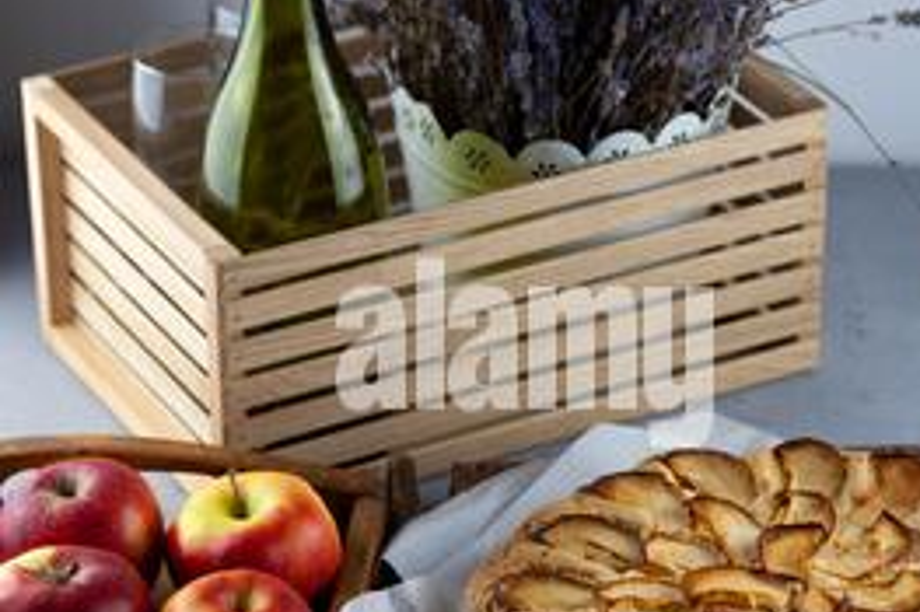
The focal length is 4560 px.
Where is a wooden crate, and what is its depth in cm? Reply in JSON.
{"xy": [285, 299], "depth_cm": 189.5}
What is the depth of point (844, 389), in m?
2.060
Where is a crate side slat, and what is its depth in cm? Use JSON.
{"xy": [582, 267], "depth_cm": 196.3}
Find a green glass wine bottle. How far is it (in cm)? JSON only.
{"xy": [288, 68], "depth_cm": 192.9}
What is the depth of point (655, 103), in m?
1.968
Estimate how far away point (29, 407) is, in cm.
203.7
